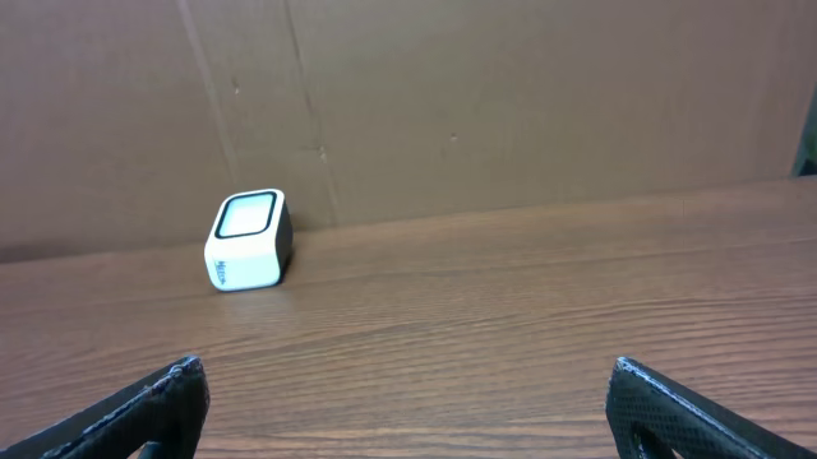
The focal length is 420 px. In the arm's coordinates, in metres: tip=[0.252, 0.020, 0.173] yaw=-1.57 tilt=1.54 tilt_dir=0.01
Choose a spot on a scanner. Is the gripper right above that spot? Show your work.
Scanner: pixel (249, 240)
Going straight down, the gripper lands: below the image
Offset right in the image ≈ -0.213 m
Offset up in the image ≈ 0.373 m
Image right, in the arm's axes = (cos(yaw), sin(yaw)) = (cos(-1.57), sin(-1.57)) = (0.001, -1.000)
Image up, in the arm's axes = (-sin(yaw), cos(yaw)) = (1.000, 0.001)
Move = offset right × image right + offset up × image up = -0.213 × (0.001, -1.000) + 0.373 × (1.000, 0.001) = (0.373, 0.213) m
Goal = tip + move = (0.252, 0.020) + (0.373, 0.213) = (0.625, 0.233) m
Distance to move = √(0.373² + 0.213²) = 0.430 m
Lined up (within 0.02 m)? 0.430 ≥ 0.02, so no
